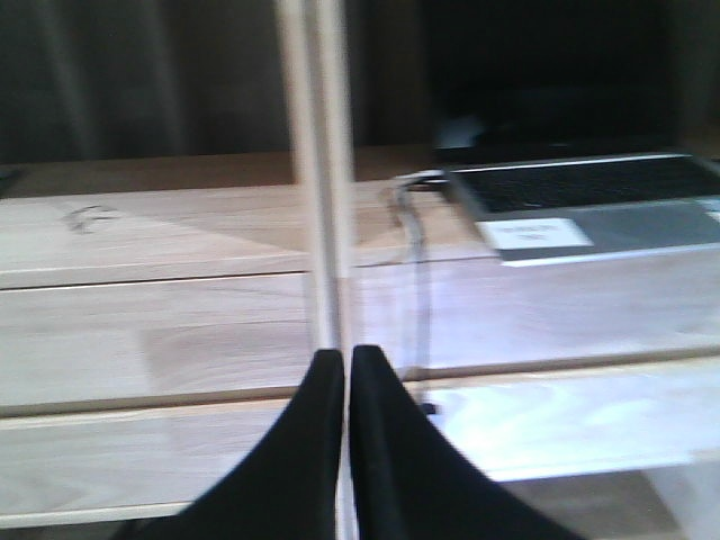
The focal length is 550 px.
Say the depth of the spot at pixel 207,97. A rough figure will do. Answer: Maybe 79 cm.
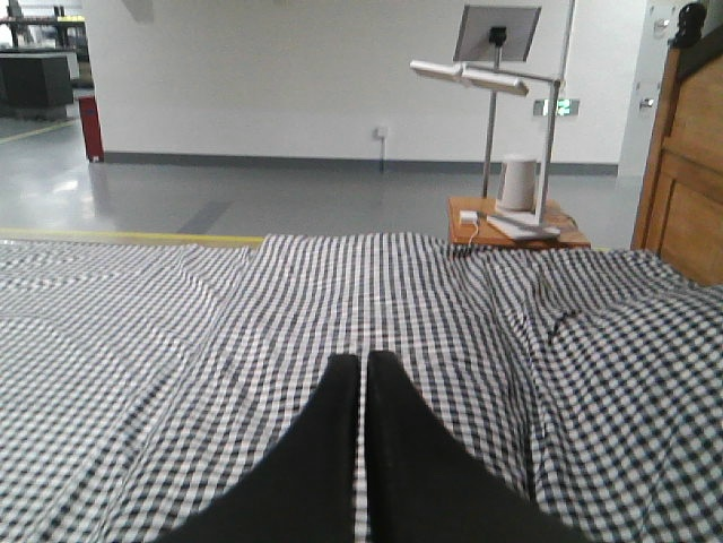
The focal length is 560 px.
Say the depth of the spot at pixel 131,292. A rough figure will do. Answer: Maybe 129 cm.
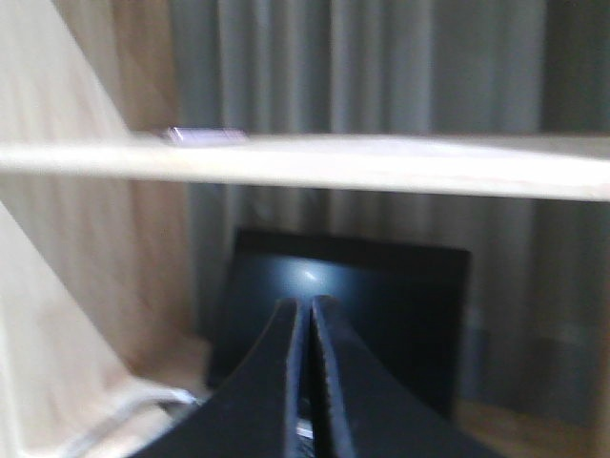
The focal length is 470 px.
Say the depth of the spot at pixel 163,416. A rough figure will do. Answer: Maybe 57 cm.
